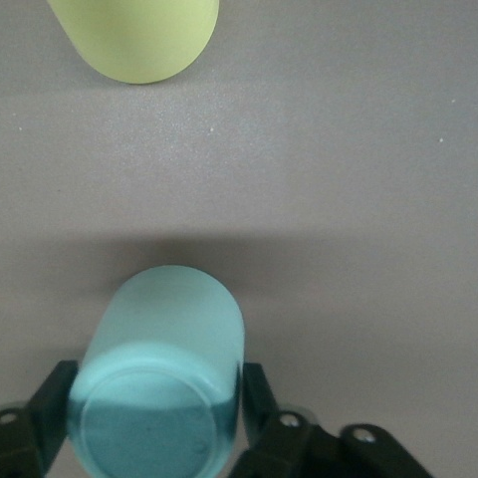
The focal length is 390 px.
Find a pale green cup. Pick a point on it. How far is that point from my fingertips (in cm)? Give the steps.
Where the fingertips would meet: at (163, 380), depth ≈ 16.4 cm
Pale green cup: at (133, 40), depth ≈ 14.4 cm
Forward = object depth - fingertip depth = 14.4 - 16.4 = -2.0 cm
Right of the fingertips ≈ -1.0 cm
Down from the fingertips ≈ -13.5 cm
Straight-line distance = sqrt(forward^2 + right^2 + down^2) = sqrt((-2.0)^2 + (-1.0)^2 + (-13.5)^2) = 13.7 cm
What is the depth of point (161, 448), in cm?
12.4
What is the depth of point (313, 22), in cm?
17.9
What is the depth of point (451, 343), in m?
0.193
